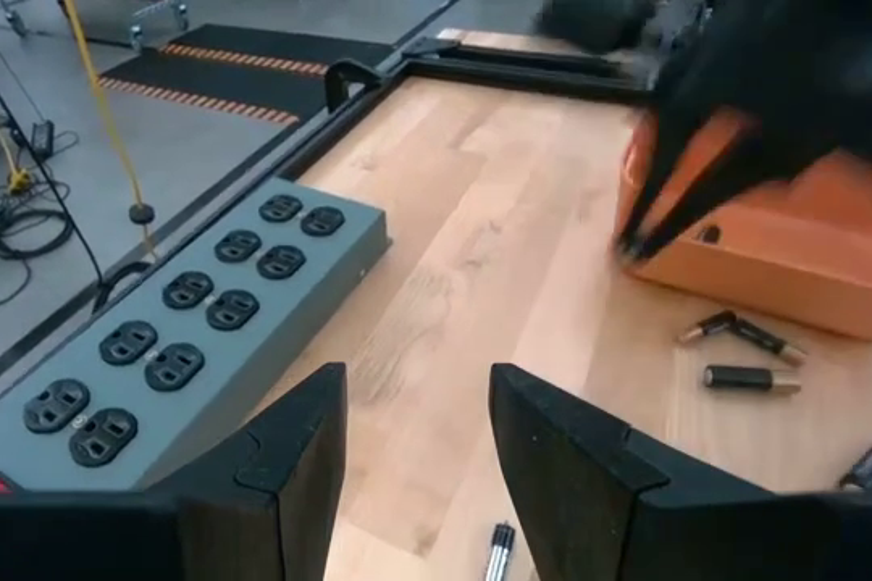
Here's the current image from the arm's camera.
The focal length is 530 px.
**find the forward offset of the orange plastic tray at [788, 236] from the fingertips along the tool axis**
0.293m.

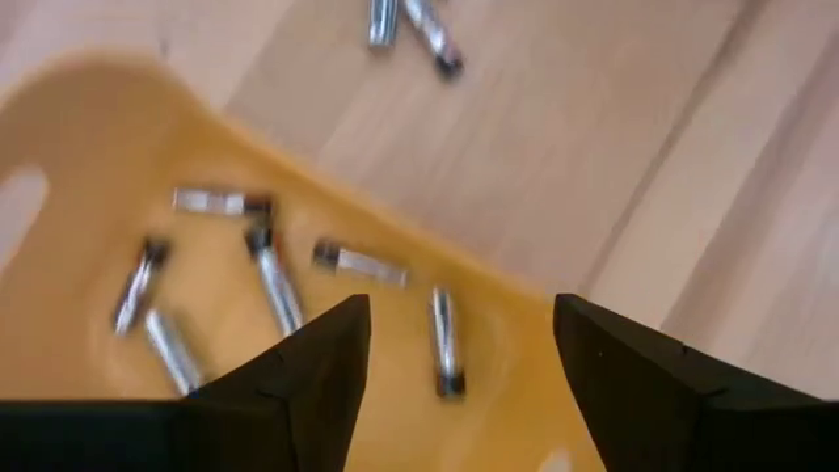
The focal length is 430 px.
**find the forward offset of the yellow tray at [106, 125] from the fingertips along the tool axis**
0.095m.

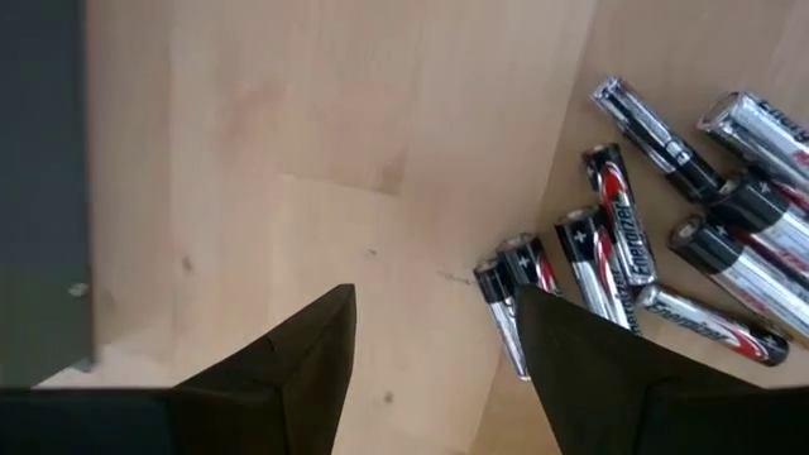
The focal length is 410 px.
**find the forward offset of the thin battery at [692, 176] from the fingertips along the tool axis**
0.013m.

